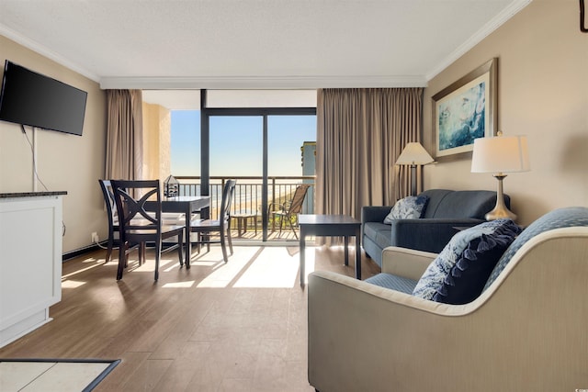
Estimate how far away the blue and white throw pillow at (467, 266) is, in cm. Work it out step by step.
Edge pixels: (412, 294), (522, 229)
Real span ≈ 38.3 cm
Span in the image = √((522 − 412)² + (294 − 229)²) = 128 px
Focal length ≈ 300 px
Depth = focal length × real span ÷ span in the image = 300 × 38.3 ÷ 128 = 89.8 cm
